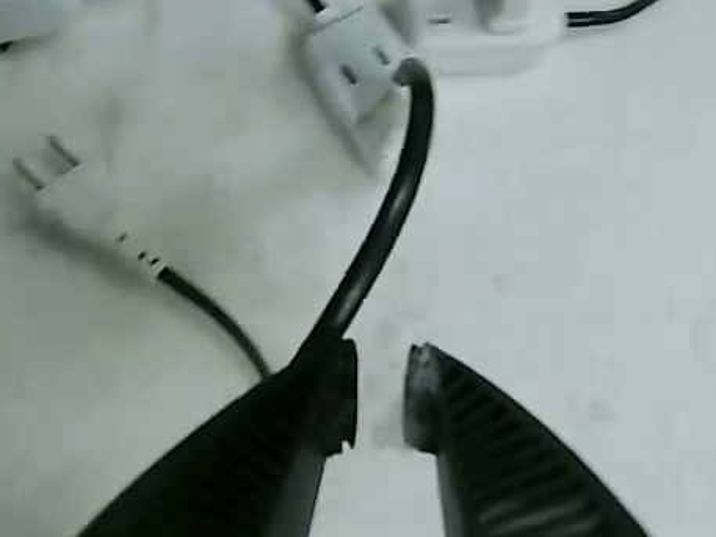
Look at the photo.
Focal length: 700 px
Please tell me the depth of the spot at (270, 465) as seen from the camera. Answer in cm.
Maybe 10.2 centimetres.
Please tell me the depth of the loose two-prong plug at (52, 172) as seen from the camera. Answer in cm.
Maybe 21.8 centimetres.
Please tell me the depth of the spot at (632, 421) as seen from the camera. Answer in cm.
Maybe 21.7 centimetres.
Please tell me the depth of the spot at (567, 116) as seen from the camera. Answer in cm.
Maybe 23.6 centimetres.
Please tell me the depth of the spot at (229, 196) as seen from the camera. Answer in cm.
Maybe 22.1 centimetres.
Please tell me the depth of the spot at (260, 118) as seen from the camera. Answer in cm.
Maybe 22.7 centimetres.
